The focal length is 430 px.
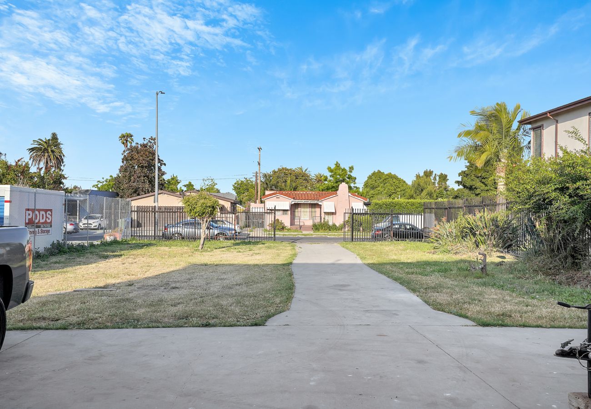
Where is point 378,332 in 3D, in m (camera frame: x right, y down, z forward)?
(1.15, 1.76, 5.94)

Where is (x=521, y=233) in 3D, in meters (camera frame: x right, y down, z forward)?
(8.28, 1.08, 15.86)

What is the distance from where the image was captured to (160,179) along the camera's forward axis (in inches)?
2372

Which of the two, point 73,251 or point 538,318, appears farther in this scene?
point 73,251

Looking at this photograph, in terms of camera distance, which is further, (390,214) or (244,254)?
(390,214)

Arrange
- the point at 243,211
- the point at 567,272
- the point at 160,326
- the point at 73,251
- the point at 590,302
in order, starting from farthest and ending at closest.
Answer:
the point at 243,211, the point at 73,251, the point at 567,272, the point at 590,302, the point at 160,326

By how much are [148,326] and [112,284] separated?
4.51 m

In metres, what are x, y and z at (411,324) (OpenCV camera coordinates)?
(1.73, 1.79, 6.43)

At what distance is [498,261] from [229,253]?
10.4m

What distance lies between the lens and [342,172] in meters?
65.3

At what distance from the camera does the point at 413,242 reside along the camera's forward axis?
23.5 meters

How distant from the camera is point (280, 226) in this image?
41250 millimetres

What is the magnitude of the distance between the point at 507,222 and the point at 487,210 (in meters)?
1.34

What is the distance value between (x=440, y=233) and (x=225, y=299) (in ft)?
45.9

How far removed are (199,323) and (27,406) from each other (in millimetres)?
2886

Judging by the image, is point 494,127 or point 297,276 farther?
point 494,127

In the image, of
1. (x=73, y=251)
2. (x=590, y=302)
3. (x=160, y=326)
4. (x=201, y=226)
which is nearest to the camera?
(x=160, y=326)

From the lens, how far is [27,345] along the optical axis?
5.17 metres

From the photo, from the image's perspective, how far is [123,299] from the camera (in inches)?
324

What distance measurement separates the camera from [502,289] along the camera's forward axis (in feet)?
31.1

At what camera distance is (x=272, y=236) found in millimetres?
31016

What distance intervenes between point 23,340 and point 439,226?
18022 mm

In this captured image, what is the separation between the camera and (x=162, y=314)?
693 centimetres
